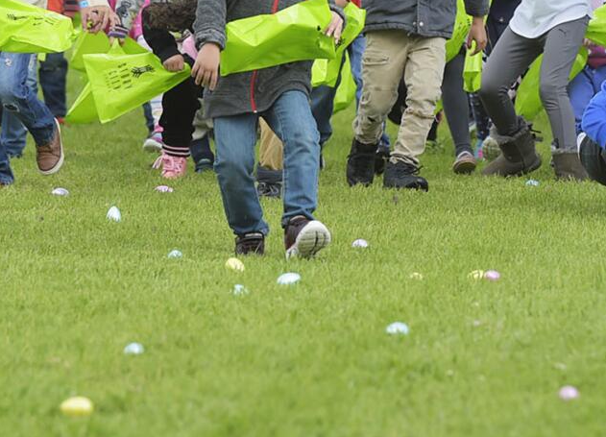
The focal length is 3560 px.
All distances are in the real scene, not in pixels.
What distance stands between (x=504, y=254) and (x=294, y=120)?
110 cm

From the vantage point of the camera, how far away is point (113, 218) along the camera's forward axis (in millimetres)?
16812

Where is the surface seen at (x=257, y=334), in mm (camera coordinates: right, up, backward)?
(-148, -381, -11682)

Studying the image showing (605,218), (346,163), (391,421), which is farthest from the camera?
(346,163)

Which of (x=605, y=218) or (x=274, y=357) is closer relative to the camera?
(x=274, y=357)

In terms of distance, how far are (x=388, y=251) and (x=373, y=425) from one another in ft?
17.1

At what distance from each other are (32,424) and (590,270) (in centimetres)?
446

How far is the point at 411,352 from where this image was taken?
36.5 feet

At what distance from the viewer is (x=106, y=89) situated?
1545 cm

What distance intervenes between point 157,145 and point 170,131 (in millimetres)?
2450

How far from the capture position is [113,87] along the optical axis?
50.7 ft

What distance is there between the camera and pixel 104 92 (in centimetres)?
1543

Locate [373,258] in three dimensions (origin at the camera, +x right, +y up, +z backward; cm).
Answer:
(29, -16, -1446)

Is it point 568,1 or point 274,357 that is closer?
point 274,357

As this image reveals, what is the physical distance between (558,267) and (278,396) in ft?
12.6

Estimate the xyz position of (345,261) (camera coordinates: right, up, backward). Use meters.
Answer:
(0.17, -0.17, -14.26)

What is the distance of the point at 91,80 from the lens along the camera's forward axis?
616 inches

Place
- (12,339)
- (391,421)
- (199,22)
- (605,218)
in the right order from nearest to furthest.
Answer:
(391,421) < (12,339) < (199,22) < (605,218)

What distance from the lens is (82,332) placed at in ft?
38.6

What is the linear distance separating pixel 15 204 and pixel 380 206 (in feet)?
5.98

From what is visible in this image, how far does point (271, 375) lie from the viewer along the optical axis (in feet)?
35.0

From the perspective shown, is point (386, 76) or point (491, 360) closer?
point (491, 360)

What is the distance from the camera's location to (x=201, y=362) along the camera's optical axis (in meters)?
11.0
